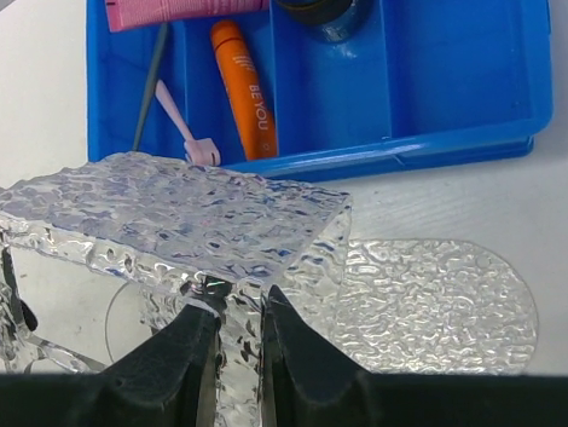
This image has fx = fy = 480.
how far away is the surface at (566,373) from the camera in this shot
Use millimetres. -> 327 millimeters
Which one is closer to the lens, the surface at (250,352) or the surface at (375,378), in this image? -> The surface at (375,378)
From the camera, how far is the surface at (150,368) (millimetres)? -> 78 millimeters
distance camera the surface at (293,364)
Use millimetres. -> 81 millimeters
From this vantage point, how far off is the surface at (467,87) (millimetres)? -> 365 millimeters
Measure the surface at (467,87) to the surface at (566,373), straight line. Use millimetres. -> 211 millimeters
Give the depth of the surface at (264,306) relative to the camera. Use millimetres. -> 119 millimeters
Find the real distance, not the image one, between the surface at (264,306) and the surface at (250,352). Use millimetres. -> 14 millimeters
